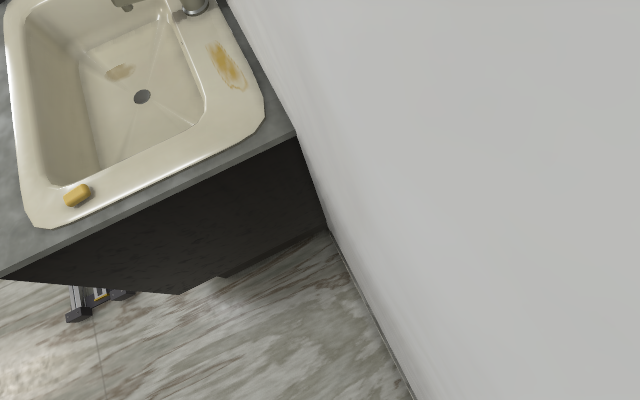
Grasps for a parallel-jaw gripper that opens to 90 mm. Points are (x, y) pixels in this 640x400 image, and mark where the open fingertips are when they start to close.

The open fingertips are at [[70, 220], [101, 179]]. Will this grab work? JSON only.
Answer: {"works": false, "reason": "slips"}

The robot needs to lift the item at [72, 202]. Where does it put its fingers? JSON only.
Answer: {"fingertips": [[64, 218], [93, 176]]}

